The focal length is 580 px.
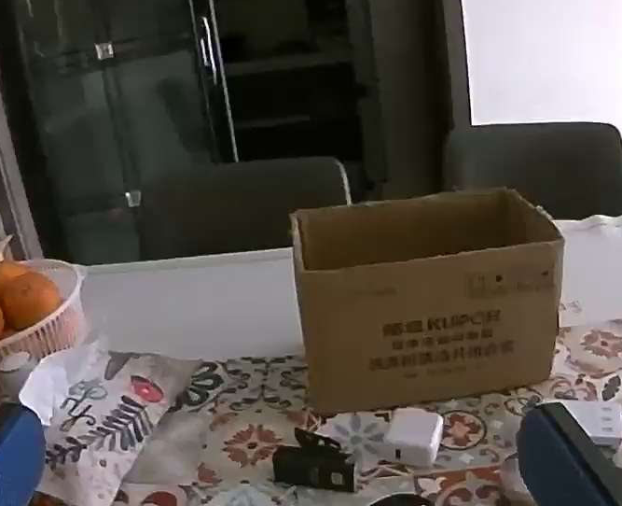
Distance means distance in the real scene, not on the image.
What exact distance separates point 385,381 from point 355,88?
1607 millimetres

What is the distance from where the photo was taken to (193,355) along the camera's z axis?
0.640m

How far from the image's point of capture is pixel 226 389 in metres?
0.578

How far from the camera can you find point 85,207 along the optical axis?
1.902m

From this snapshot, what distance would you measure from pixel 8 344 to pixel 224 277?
339 millimetres

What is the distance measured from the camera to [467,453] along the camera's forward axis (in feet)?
1.487

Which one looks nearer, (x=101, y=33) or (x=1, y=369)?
(x=1, y=369)

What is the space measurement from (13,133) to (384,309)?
1741 millimetres

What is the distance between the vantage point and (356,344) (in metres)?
0.488

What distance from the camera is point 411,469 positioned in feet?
1.466

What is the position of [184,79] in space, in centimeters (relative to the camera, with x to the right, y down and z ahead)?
(-39.1, -53.8, 169.7)

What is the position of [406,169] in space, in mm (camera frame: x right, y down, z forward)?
(322, -280, 1906)

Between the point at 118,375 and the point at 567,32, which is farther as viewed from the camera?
the point at 567,32

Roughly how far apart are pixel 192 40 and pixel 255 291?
1.158m

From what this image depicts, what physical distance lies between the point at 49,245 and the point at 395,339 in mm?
1785

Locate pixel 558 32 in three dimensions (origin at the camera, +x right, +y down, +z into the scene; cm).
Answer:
(73.3, -64.1, 148.8)

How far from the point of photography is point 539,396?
19.80 inches

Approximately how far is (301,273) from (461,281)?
132mm

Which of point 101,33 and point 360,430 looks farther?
point 101,33

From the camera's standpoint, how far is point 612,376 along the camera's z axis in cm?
50.6

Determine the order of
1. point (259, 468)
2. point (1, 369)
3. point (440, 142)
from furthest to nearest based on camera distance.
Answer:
point (440, 142)
point (1, 369)
point (259, 468)

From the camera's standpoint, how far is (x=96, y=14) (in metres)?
1.619

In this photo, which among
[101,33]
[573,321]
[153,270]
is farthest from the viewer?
[101,33]
